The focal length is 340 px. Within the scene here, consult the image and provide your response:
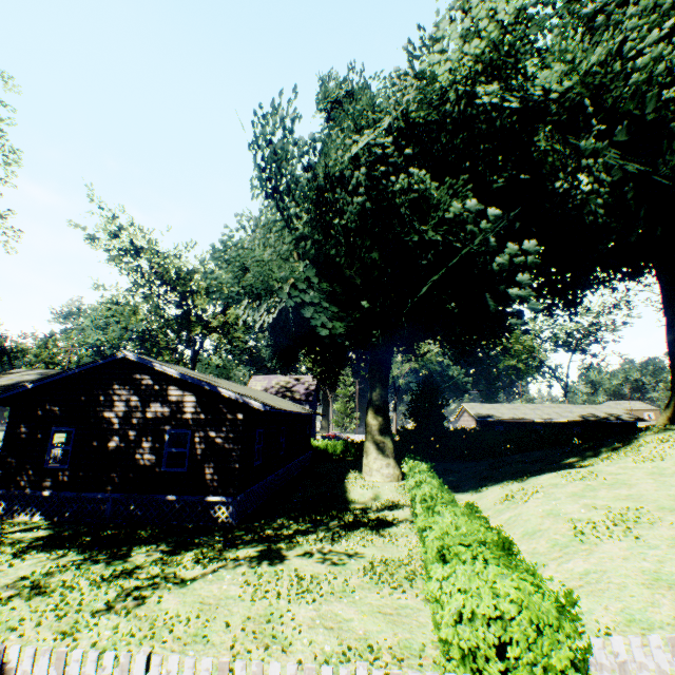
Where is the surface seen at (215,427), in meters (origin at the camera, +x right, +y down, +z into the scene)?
(-4.96, 3.67, 13.75)

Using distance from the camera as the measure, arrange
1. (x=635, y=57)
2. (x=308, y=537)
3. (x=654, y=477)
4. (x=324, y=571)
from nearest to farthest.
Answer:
(x=324, y=571) < (x=308, y=537) < (x=654, y=477) < (x=635, y=57)

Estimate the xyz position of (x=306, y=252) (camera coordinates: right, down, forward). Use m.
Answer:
(-1.68, -4.59, 18.25)

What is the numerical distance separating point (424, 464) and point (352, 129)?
18792 millimetres

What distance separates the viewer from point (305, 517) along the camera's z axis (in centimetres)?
1422

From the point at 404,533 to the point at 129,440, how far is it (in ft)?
37.8

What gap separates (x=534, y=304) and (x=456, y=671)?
11.4m

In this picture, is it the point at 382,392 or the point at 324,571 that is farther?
the point at 382,392

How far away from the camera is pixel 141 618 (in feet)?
22.7

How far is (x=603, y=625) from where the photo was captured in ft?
20.1

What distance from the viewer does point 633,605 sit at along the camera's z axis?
6340 mm

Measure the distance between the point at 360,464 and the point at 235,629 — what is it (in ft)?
85.3

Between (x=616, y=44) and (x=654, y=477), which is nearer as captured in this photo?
(x=654, y=477)

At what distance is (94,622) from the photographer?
6.70 m

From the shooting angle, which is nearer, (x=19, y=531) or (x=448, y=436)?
(x=19, y=531)

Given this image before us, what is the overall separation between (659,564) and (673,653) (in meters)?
5.34

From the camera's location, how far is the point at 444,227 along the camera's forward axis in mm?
13086

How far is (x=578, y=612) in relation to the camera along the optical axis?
21.4 feet

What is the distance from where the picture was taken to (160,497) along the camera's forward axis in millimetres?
13148

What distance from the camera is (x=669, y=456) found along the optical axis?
1459 cm

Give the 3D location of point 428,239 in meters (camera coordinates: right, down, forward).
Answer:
(3.75, -4.01, 13.88)

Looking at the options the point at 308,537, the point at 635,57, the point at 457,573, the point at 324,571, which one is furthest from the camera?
the point at 635,57

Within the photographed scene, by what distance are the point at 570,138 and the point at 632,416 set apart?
44.4 m
